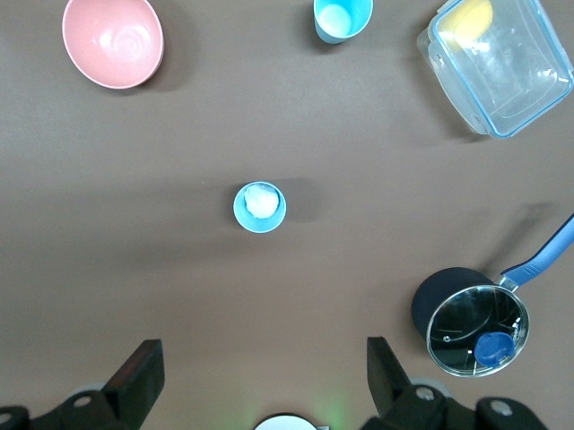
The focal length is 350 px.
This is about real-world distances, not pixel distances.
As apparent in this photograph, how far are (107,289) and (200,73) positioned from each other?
410 millimetres

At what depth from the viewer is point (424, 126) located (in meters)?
0.559

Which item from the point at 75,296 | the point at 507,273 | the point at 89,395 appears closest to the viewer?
the point at 89,395

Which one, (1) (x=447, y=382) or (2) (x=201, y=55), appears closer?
(2) (x=201, y=55)

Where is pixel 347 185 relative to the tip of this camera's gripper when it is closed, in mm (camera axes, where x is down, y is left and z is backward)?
(-111, -108, -417)

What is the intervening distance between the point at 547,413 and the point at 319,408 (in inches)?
18.39

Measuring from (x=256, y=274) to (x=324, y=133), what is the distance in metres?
0.269

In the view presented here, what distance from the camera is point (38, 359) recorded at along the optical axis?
65.1 centimetres

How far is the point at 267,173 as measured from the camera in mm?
573

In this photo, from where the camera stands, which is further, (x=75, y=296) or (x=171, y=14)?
(x=75, y=296)

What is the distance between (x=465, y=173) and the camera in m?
0.579

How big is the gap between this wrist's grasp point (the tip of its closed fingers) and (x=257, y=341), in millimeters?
520

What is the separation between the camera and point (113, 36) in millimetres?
508

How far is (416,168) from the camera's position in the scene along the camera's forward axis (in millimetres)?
576

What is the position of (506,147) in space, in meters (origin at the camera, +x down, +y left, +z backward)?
(-0.114, -0.359, -0.569)

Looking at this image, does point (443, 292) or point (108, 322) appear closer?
point (443, 292)

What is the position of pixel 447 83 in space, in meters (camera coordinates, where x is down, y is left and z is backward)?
(-0.190, -0.226, -0.494)

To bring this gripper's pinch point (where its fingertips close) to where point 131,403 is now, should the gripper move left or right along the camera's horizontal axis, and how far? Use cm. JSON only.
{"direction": "left", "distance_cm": 4.4}

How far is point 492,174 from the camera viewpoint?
580mm

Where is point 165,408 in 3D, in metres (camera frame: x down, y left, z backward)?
(0.384, 0.246, -0.685)

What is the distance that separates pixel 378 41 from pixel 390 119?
0.118 m

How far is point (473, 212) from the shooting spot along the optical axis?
597 millimetres

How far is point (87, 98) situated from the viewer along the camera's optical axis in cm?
53.8

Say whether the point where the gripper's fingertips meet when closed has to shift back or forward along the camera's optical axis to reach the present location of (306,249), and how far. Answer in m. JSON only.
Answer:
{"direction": "forward", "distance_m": 0.444}

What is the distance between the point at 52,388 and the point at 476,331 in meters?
0.807

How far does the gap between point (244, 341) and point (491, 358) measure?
0.412 metres

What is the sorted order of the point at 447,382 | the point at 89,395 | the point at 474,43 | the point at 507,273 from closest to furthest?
the point at 89,395
the point at 474,43
the point at 507,273
the point at 447,382
